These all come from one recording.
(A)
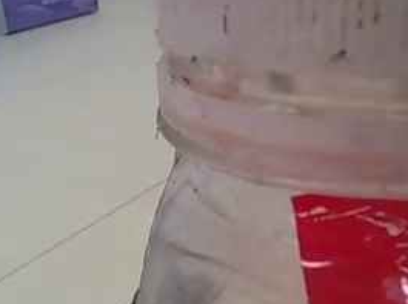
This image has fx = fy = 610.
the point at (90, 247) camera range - 28.9 cm
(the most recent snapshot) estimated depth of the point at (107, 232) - 30.1 cm
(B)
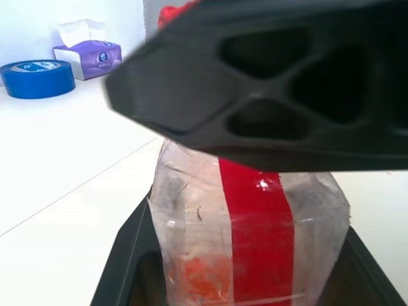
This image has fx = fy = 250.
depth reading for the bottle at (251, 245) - 5.8 cm
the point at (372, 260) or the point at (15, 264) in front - The point at (372, 260)
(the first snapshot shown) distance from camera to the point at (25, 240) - 29.5 cm
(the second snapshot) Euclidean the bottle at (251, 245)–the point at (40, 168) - 29.1 cm
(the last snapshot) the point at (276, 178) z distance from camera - 6.5 cm
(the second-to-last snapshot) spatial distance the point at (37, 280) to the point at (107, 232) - 4.4 cm
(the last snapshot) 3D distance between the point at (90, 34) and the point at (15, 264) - 55.9 cm
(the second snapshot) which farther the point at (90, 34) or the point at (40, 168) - The point at (90, 34)
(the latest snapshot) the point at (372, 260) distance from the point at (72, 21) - 67.4 cm
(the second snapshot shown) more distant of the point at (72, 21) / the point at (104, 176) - The point at (72, 21)
